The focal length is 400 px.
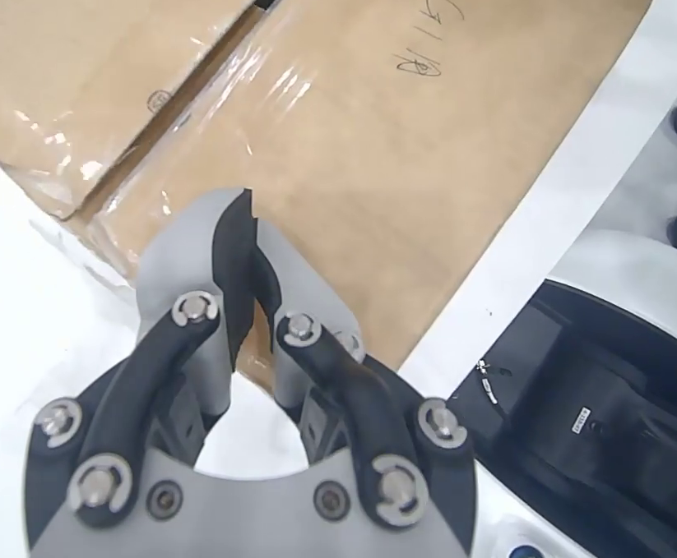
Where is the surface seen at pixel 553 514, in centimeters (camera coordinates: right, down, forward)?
(28.3, 31.3, 60.8)

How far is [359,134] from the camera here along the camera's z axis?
0.148 metres

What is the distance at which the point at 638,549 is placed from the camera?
64.6 cm

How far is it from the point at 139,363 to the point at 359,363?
0.045m

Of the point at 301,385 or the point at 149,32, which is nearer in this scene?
the point at 301,385

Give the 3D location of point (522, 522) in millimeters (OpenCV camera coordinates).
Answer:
(234, 311, 584)

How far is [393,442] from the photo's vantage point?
2.86 inches

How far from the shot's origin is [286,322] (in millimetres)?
90

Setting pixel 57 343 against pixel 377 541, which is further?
pixel 57 343

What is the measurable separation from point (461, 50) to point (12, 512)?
43.0cm

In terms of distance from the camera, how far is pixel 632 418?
695 mm

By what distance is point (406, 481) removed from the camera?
6.7 cm

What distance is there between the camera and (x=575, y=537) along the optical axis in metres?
0.594

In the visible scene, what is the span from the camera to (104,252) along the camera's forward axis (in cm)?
14.0

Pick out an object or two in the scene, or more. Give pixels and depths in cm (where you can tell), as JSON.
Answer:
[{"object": "tiny round stamp", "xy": [159, 99], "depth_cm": 13.7}, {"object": "clear tape", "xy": [275, 82]}, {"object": "pen scrawl", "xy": [425, 40], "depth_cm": 15.2}]

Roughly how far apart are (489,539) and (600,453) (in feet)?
0.770

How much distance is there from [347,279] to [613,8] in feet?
0.516

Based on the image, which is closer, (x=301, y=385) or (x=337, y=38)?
(x=301, y=385)
